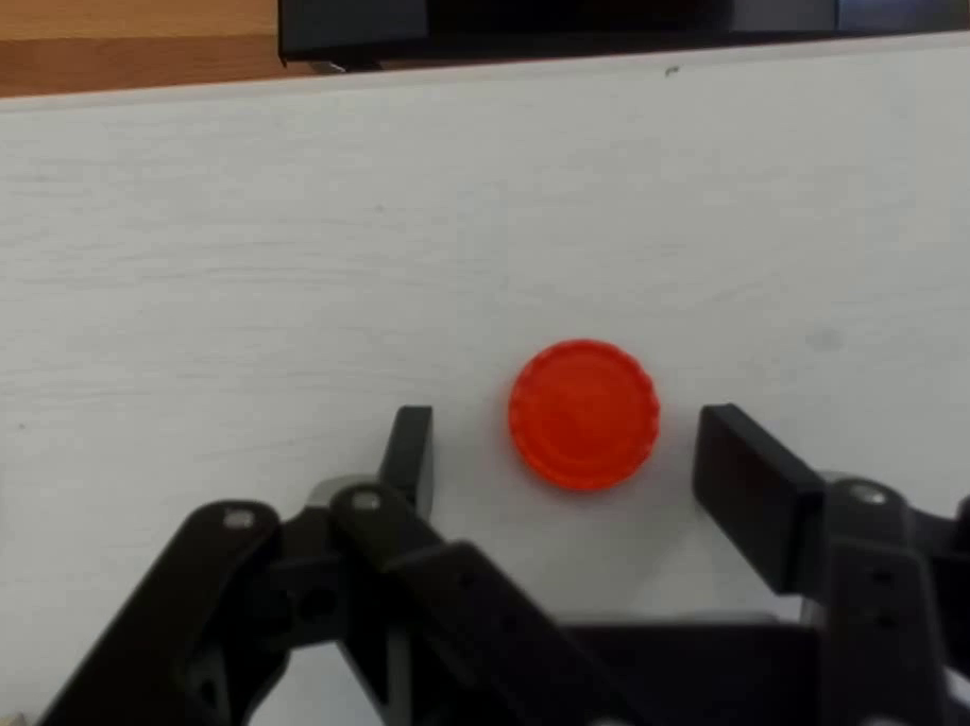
The physical width of the orange-red game disc comes out to 1.3 inches.
